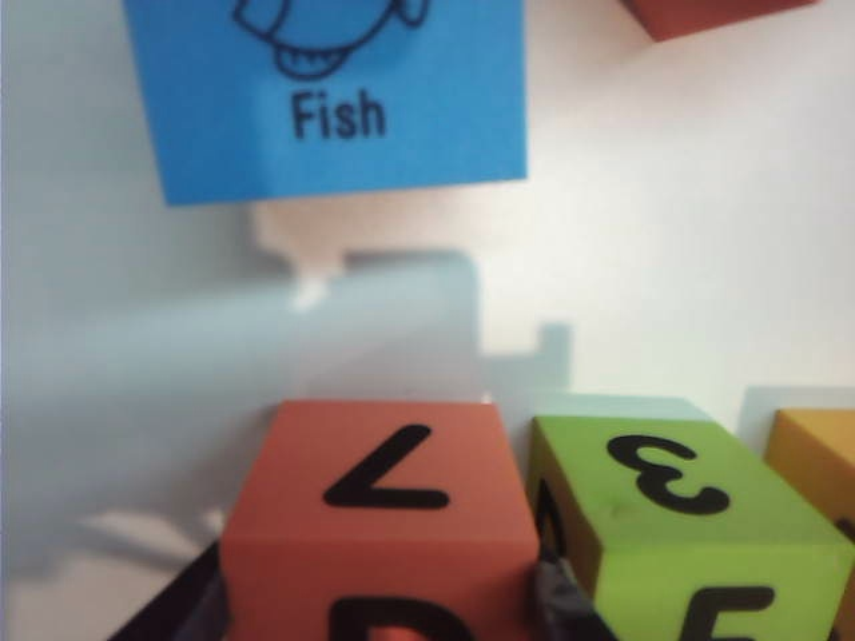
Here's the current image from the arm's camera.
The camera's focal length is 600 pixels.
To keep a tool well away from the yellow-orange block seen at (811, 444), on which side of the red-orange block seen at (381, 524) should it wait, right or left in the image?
Left.

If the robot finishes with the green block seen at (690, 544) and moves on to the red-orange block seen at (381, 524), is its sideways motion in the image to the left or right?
Left.

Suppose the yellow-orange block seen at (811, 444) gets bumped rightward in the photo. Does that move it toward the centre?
No.

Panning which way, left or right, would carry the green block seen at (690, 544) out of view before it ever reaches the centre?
Left.

